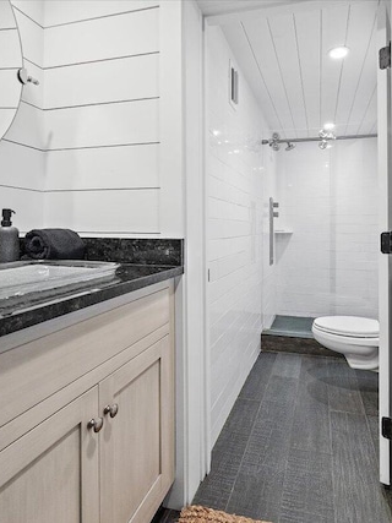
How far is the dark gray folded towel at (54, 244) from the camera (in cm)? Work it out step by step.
Edges: (23, 243), (85, 243)
True size ≈ 22.6 cm
Size in pixels = 85 - 23 = 62 px
Focal length ≈ 370 px
Distance = focal length · true size / size in pixels = 370 · 22.6 / 62 = 134.9 cm
